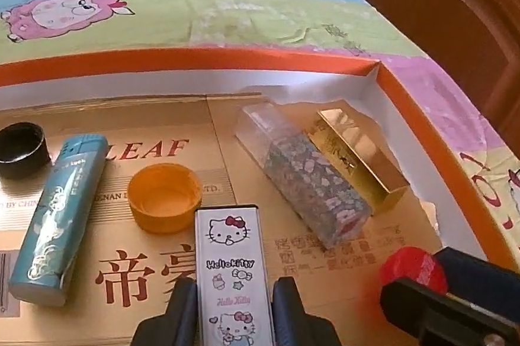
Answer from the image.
Side to side, the width of the orange cap at x=163, y=190 is about 0.030 meters.
